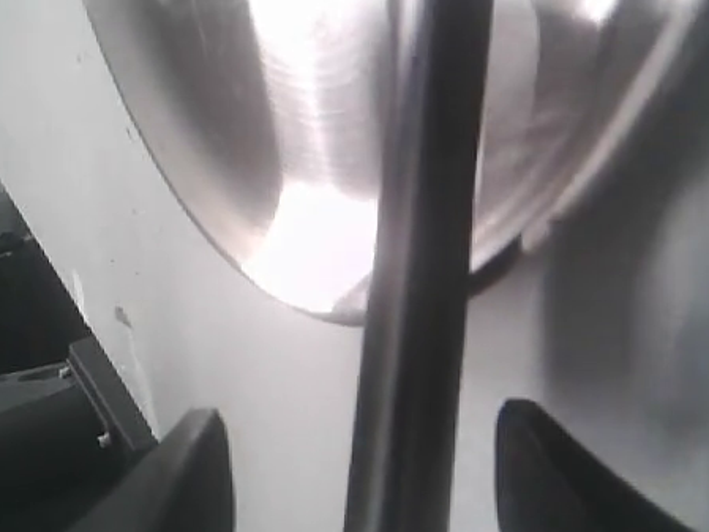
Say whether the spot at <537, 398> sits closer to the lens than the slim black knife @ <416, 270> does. no
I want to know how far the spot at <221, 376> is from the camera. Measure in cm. Roughly 30.7 centimeters.
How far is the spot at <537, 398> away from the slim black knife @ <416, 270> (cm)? ~5.2 centimeters
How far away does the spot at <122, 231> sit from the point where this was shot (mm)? Around 376 millimeters.
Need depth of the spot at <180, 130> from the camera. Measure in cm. It's about 24.0 centimeters away.
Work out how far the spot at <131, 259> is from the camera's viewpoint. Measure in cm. Somewhere near 37.5 centimeters.
